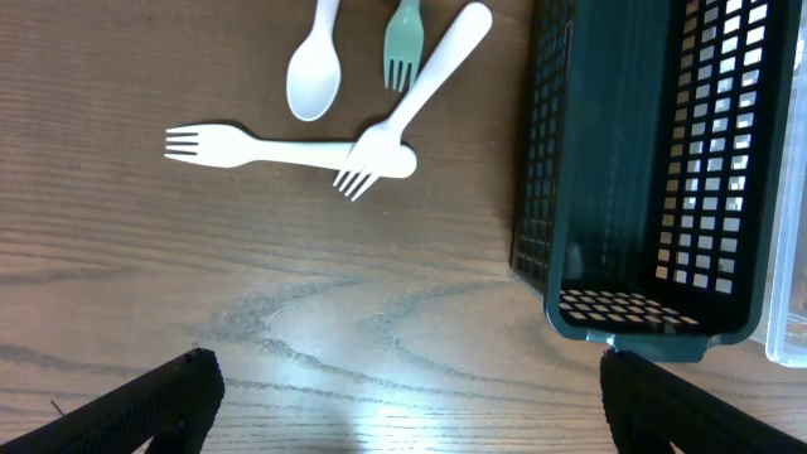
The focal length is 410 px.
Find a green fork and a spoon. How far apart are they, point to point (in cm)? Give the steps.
Green fork: pixel (405, 27), depth ~ 26.8 cm
Spoon: pixel (315, 69), depth ~ 25.9 cm
Offset across the image ~ 6.5 cm
Depth offset = 26.8 - 25.9 = 0.9 cm
Straight-line distance = sqrt(offset across the image**2 + depth offset**2) = sqrt(6.5**2 + 0.9**2) = 6.6 cm
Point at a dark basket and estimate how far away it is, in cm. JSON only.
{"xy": [662, 75], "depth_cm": 29.8}
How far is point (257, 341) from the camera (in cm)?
27.6
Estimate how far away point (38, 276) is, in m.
0.254
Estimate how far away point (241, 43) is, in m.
0.261
